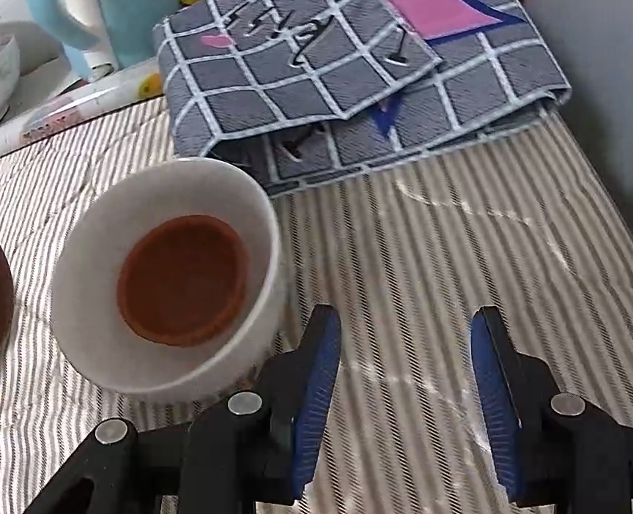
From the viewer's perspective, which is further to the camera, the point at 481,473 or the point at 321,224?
the point at 321,224

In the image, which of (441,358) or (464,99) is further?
(464,99)

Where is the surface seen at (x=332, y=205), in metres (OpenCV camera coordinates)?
(0.010, -0.030, 0.264)

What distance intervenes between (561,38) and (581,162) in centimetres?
26.2

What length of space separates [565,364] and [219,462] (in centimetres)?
17.9

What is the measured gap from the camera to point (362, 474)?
0.607ft

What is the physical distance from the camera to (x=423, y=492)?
17.5cm

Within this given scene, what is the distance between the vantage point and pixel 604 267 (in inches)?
8.15

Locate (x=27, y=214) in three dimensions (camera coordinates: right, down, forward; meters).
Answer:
(-0.249, -0.026, 0.327)

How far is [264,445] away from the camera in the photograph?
0.079 m

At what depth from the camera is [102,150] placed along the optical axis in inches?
13.54

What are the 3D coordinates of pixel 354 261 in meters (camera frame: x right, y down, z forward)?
(0.021, 0.002, 0.242)

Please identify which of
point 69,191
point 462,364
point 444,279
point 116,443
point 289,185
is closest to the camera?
point 116,443

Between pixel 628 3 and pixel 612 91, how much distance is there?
9.7cm

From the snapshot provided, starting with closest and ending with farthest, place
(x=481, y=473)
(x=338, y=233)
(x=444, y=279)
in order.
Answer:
(x=481, y=473), (x=444, y=279), (x=338, y=233)

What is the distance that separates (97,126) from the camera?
36.6 cm

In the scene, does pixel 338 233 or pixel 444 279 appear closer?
pixel 444 279

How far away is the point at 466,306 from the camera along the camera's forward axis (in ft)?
0.705

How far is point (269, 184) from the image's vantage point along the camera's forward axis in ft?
0.895

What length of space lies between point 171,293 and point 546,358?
0.182 metres

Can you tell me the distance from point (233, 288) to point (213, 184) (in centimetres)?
5.6

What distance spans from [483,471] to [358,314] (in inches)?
3.85

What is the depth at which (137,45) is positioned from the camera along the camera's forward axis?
362mm
